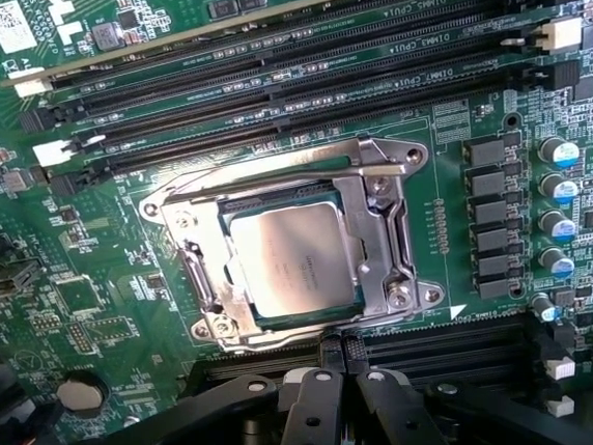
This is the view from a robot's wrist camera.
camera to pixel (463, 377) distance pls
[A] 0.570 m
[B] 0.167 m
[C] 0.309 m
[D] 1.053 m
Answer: [B]
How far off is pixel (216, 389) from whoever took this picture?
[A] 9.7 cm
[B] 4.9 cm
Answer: [A]
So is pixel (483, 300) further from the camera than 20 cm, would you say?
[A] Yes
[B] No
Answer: [B]
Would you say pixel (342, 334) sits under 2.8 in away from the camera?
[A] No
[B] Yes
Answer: [A]
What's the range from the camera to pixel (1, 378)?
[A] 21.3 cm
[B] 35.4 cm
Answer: [A]
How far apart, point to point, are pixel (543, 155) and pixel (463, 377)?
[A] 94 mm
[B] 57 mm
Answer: [A]
